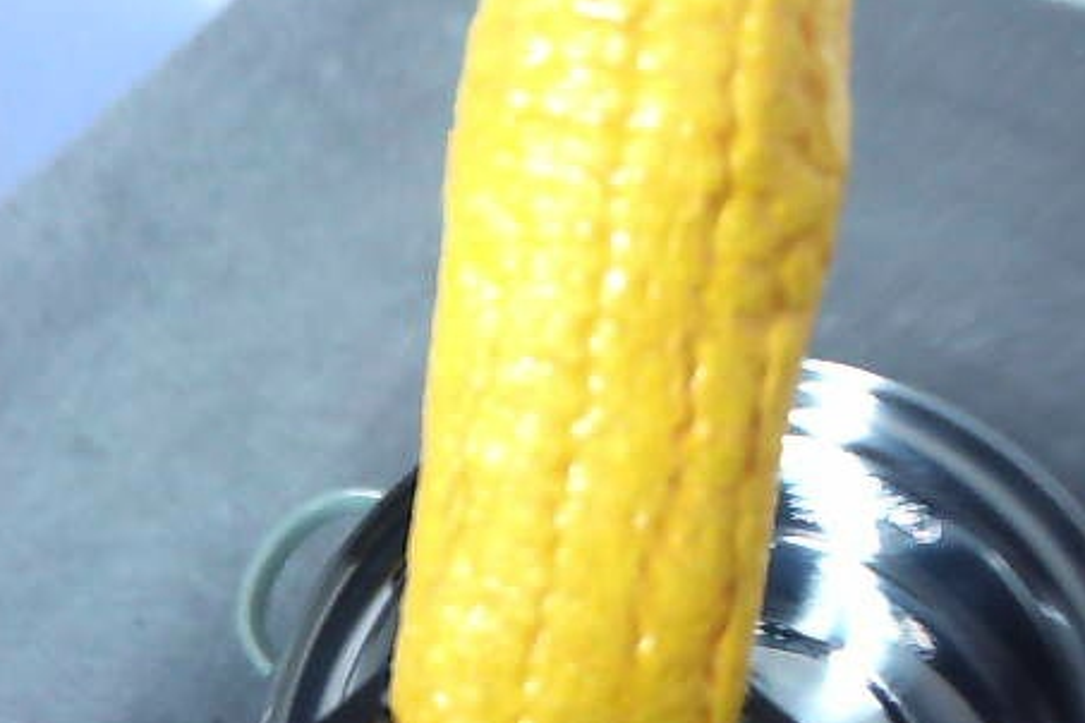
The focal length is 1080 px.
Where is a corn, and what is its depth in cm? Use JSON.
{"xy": [645, 156], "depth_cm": 9.1}
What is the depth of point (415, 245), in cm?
57.4
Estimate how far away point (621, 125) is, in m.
0.091
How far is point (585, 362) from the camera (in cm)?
9.4
